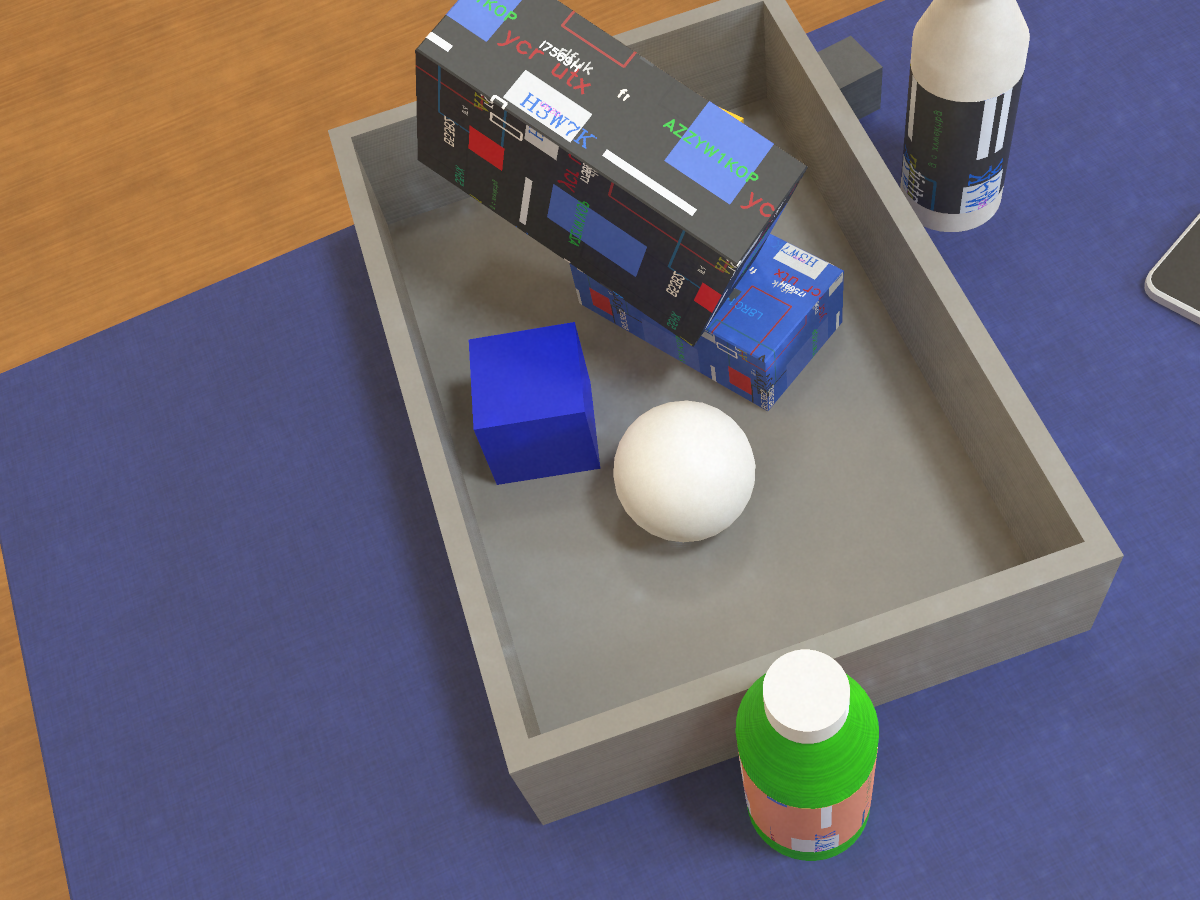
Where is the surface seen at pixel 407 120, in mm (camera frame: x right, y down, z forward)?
(-105, -179, 712)

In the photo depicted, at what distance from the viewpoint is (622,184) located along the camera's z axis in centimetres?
55.4

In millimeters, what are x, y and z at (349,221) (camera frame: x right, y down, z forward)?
(-322, -294, 1684)

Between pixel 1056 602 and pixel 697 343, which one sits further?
pixel 697 343

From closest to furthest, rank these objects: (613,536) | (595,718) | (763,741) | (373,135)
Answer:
(763,741) < (595,718) < (613,536) < (373,135)

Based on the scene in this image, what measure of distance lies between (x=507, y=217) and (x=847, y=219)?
188 mm

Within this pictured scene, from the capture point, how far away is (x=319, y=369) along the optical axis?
28.57 inches

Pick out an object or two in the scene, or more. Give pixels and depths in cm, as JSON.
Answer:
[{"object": "ball", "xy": [684, 471], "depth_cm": 58.5}, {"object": "box", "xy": [599, 155], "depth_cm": 55.6}]

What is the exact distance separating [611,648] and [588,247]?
0.190 m

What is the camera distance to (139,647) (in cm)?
65.1

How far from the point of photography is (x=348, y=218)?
1.687 metres

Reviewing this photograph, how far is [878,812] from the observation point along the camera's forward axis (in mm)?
560

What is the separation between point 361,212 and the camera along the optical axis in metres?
0.680

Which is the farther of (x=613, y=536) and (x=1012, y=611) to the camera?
(x=613, y=536)

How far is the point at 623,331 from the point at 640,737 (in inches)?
10.04

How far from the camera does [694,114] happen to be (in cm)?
56.7

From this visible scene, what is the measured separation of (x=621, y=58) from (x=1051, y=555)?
27.8cm

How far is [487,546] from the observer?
2.132 feet
